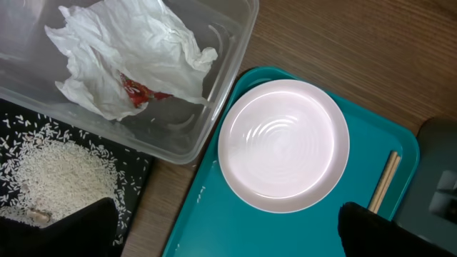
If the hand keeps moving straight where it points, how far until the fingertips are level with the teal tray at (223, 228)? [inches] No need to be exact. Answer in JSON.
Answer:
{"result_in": 7}
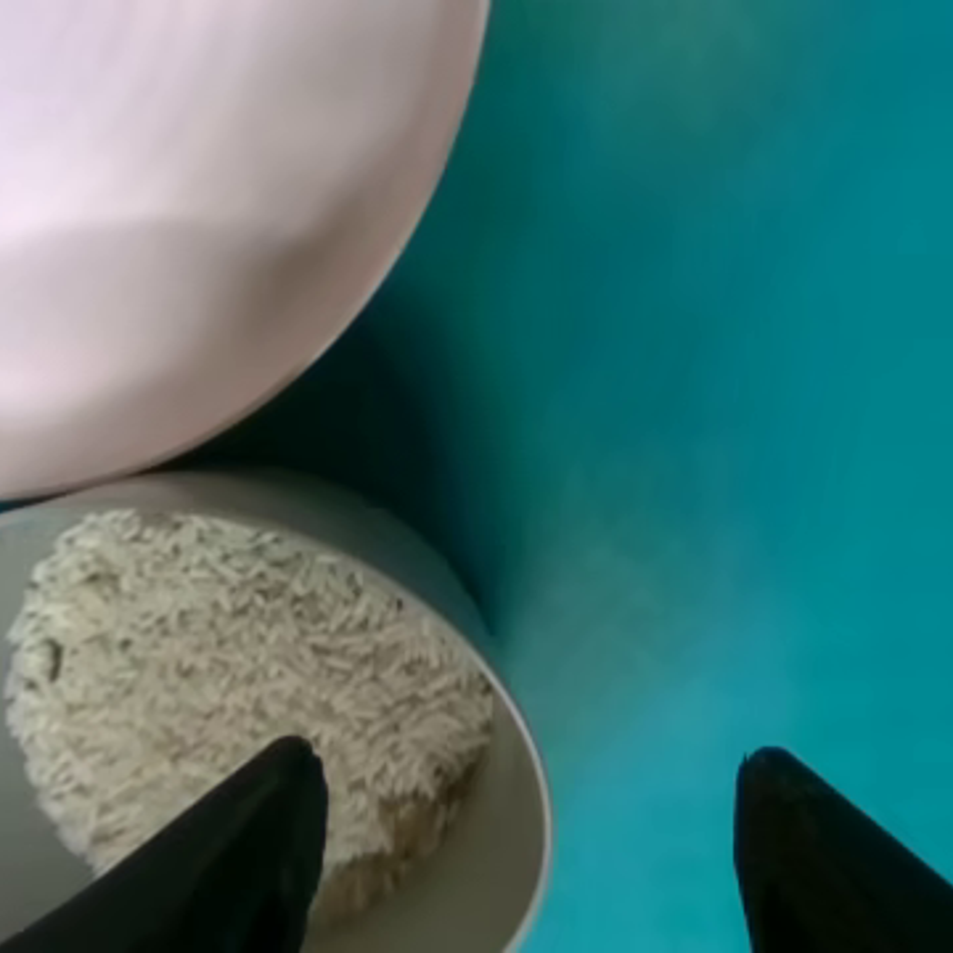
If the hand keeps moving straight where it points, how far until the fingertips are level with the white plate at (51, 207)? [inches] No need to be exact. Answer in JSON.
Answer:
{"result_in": 3}
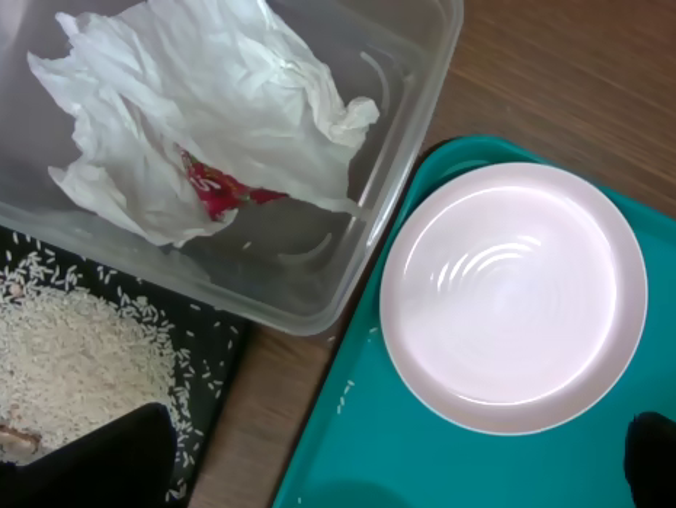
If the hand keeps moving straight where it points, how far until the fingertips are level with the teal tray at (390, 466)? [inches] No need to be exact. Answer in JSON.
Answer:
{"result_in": 7}
